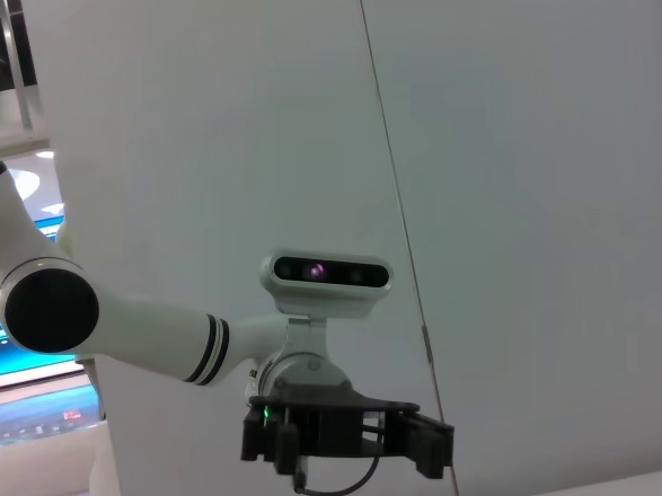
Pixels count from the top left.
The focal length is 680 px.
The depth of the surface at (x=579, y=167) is 0.748 meters.
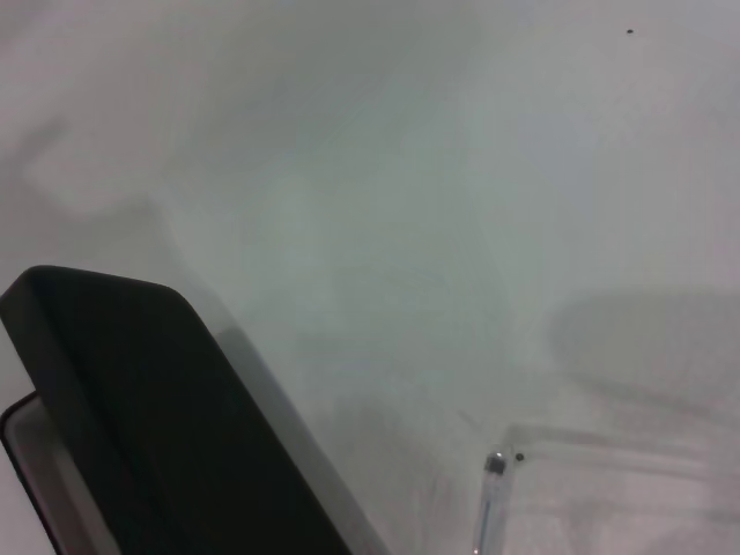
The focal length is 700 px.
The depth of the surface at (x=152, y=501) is 0.174 meters.
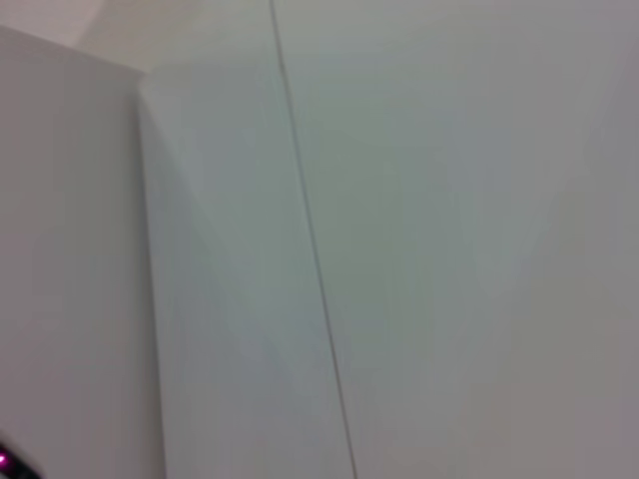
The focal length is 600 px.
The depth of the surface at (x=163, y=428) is 0.821 meters.
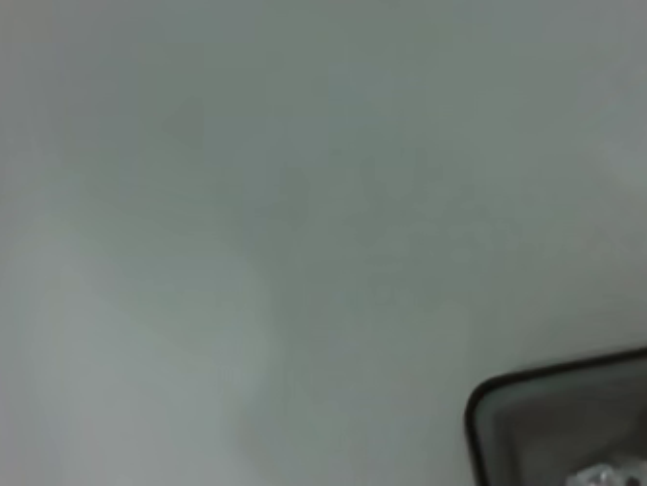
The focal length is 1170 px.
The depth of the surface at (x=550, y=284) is 0.234 meters.
